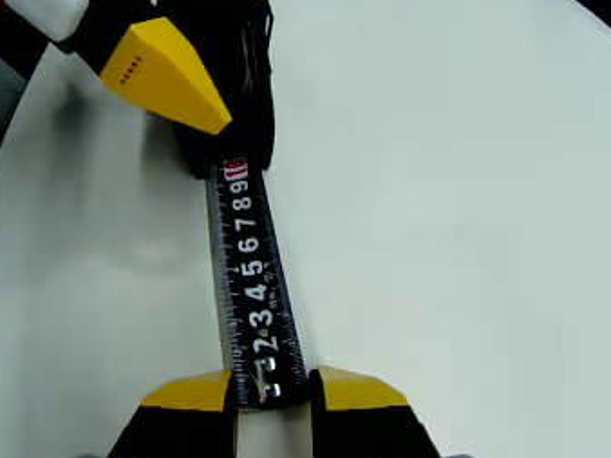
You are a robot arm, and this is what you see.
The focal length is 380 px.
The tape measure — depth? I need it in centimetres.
About 13.0 cm.
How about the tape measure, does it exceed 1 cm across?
yes
